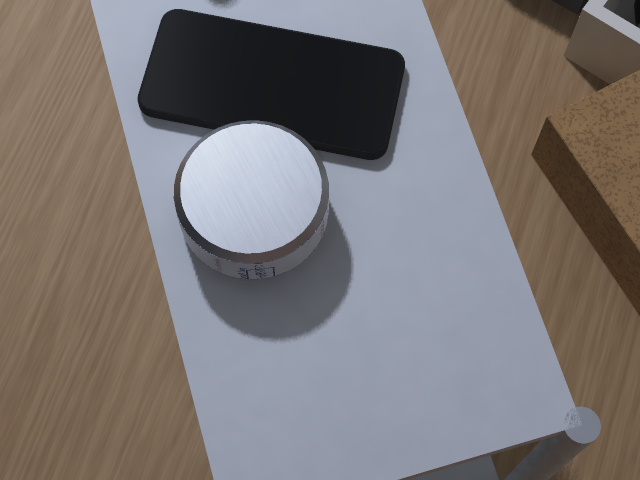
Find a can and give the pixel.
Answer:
[252,199]

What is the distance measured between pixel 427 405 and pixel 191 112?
0.217 m

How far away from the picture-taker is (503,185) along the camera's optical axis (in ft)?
3.153

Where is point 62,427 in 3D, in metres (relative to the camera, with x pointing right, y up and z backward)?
(-0.199, -0.145, -0.885)

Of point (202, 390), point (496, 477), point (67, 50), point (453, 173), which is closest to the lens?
point (202, 390)

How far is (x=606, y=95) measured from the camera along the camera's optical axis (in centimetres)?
91.2

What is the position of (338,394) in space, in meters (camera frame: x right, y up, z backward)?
(0.010, -0.083, -0.617)

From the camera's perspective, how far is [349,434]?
0.610 m

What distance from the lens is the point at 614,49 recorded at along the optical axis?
95.2 cm

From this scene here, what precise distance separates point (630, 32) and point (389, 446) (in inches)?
18.71

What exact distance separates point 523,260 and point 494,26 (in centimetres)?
22.1

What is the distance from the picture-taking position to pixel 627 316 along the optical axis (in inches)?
36.23

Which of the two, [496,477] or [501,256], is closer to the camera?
[501,256]

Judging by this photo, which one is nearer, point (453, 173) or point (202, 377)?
point (202, 377)

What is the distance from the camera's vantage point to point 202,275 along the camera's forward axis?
2.104 ft

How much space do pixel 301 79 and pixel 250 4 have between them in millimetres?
65

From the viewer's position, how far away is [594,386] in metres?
0.900

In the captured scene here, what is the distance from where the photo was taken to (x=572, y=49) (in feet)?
3.247
